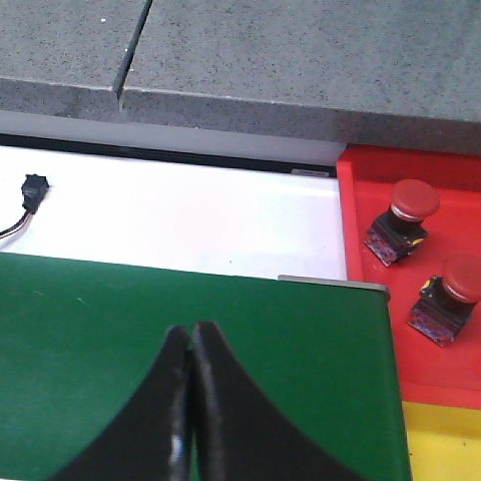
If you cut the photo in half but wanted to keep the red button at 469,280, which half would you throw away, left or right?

left

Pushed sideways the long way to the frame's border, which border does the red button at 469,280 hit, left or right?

left

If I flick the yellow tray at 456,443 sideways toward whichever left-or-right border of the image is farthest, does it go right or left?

left

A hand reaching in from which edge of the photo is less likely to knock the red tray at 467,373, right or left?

left

